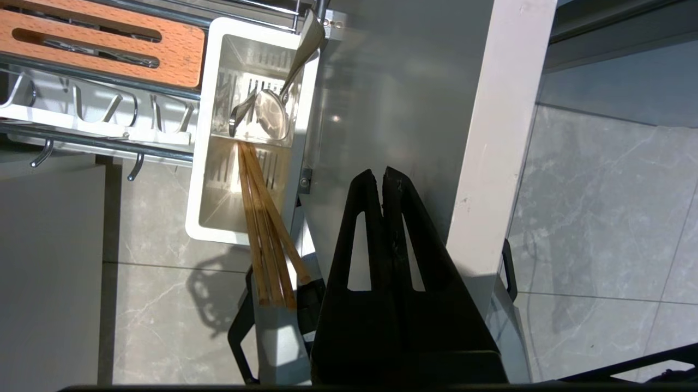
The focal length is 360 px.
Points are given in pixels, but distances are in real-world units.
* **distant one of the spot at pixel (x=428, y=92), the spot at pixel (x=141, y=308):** the spot at pixel (x=141, y=308)
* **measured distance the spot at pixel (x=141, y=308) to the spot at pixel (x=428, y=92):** 95.0 centimeters
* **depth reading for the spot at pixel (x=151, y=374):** 90.6 centimeters
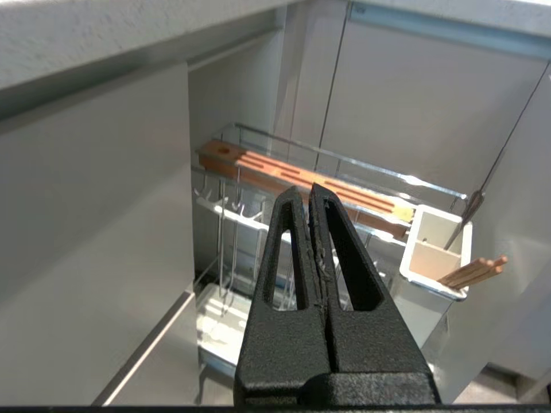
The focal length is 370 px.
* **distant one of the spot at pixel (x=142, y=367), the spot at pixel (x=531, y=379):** the spot at pixel (x=531, y=379)
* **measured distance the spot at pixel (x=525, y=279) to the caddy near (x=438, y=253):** 13.0 centimeters
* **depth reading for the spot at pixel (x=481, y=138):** 64.6 centimeters
